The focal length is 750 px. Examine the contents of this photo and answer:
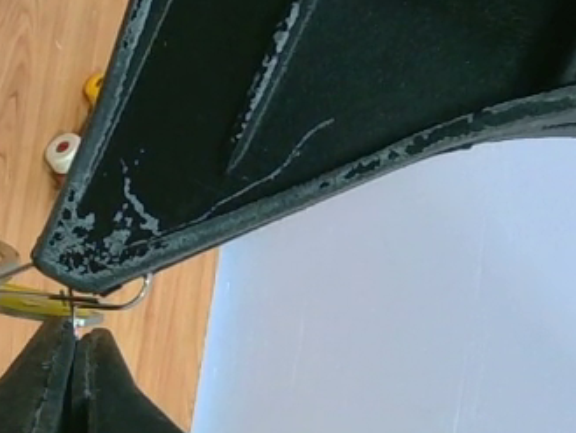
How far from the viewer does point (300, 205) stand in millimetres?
122

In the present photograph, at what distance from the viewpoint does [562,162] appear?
2.283 ft

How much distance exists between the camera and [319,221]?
757 mm

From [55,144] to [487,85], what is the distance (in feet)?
1.392

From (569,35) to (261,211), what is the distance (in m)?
0.050

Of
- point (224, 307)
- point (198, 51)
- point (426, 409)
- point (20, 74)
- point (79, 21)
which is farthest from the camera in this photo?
point (224, 307)

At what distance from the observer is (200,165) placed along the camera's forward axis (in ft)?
0.405

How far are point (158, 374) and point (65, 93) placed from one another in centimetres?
28.4

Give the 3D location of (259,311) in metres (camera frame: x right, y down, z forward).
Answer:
(-0.031, 0.094, 0.762)

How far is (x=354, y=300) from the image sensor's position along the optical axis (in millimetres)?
734

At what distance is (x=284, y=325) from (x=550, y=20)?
0.645 m

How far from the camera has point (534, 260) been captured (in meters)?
0.690

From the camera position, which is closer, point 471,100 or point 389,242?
point 471,100

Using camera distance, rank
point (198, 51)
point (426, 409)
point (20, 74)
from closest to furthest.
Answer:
point (198, 51)
point (20, 74)
point (426, 409)

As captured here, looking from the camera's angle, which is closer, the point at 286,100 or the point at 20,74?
the point at 286,100

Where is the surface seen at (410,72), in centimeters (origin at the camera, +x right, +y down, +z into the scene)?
(1.7, -2.2, 12.2)

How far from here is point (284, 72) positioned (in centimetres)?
12.2

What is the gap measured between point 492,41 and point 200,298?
0.635 metres

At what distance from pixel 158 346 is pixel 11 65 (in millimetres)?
306

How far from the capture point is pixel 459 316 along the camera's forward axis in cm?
70.1

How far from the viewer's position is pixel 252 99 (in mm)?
120

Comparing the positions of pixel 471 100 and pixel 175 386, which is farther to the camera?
pixel 175 386

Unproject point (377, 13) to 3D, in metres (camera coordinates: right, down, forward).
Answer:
(0.013, -0.031, 0.121)
